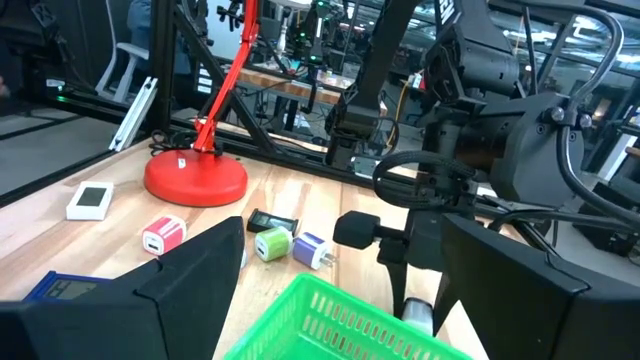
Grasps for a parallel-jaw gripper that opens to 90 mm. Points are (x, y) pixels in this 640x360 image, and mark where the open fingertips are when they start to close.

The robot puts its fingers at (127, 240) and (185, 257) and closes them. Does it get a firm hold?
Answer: Yes

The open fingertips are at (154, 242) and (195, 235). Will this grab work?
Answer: No

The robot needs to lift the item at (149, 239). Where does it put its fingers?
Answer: [[146, 262], [189, 228]]

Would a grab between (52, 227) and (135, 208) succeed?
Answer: No

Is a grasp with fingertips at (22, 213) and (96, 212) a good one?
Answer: No

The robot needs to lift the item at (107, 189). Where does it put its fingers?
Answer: [[63, 202], [121, 204]]

